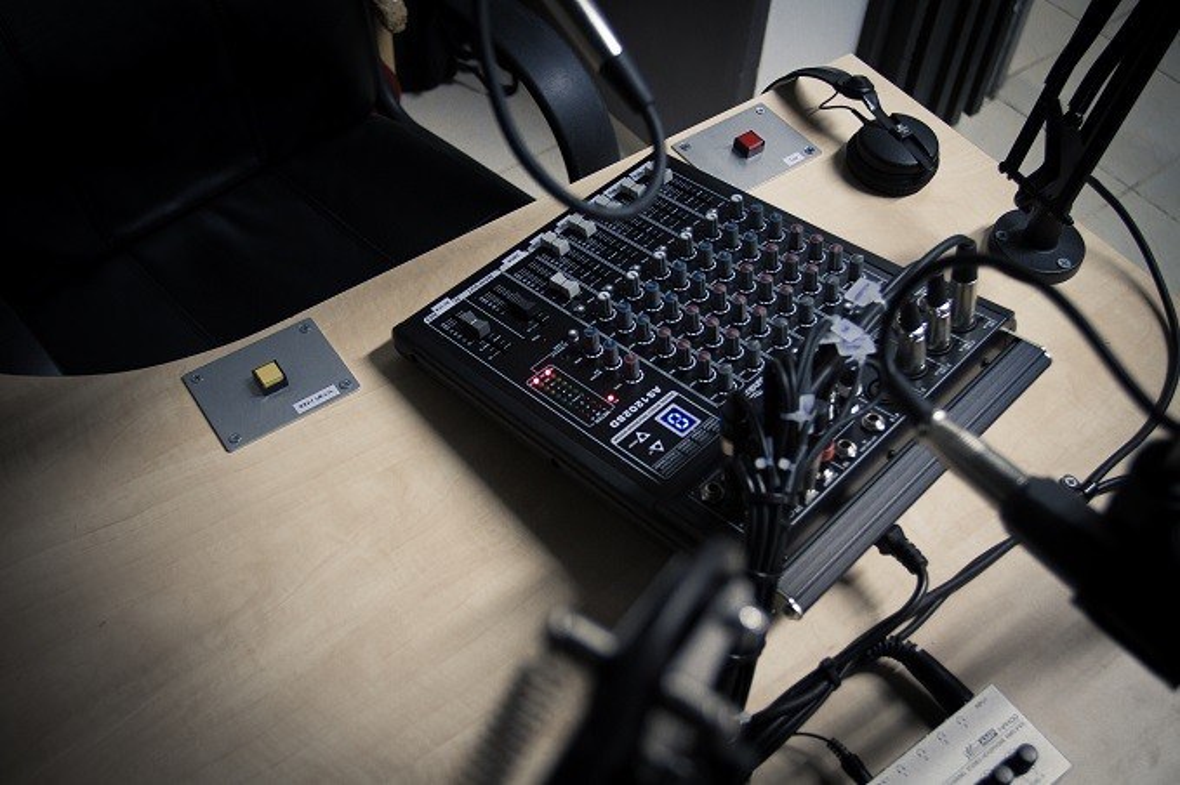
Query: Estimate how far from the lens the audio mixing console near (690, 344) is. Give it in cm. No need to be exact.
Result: 126 centimetres from the camera.
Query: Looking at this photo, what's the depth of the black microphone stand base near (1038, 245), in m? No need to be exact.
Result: Roughly 1.37 metres.
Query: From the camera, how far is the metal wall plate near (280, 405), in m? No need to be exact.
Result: Roughly 1.30 metres.
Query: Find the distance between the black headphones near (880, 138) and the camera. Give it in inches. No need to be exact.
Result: The depth is 56 inches.
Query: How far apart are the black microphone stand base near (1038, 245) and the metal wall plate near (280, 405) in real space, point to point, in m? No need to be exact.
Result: Estimated: 0.64 metres.
